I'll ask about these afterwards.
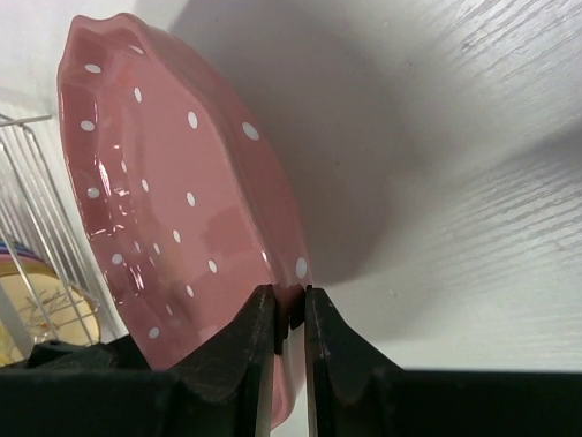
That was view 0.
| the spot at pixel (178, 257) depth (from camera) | 25cm |
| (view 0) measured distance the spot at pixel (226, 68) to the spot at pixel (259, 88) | 2cm |
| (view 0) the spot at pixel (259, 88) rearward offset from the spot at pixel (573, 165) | 7cm |
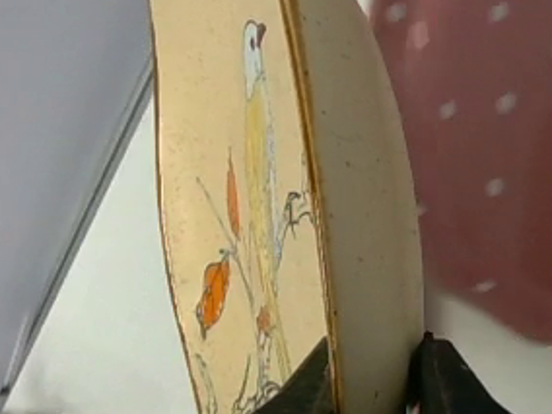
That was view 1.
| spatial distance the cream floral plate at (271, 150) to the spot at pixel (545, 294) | 12cm |
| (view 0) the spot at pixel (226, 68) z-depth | 22cm |
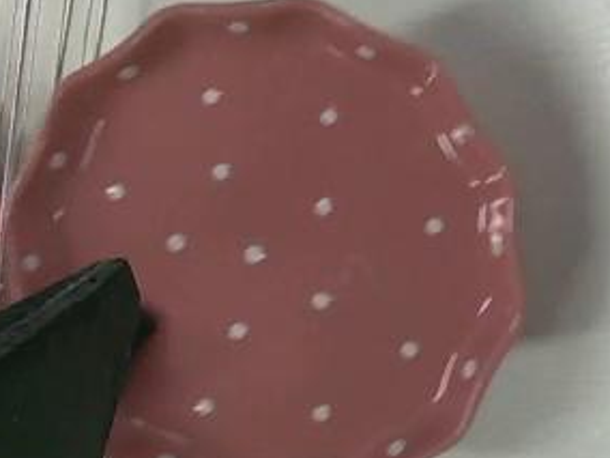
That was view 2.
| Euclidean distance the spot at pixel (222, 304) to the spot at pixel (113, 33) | 27cm |
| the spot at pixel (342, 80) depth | 31cm |
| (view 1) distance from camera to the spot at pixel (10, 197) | 70cm |
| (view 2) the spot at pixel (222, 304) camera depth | 33cm |
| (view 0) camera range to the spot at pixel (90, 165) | 25cm |
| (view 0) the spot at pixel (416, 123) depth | 17cm |
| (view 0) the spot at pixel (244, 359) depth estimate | 8cm |
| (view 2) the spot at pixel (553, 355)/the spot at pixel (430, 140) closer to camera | The spot at pixel (430, 140) |
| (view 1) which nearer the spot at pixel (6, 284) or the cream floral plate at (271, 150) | The cream floral plate at (271, 150) |
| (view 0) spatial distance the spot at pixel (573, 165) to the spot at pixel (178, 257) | 19cm |
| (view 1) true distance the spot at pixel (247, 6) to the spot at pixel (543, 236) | 13cm |
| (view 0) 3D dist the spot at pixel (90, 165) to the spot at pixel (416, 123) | 17cm |
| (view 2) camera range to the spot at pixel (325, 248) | 32cm |
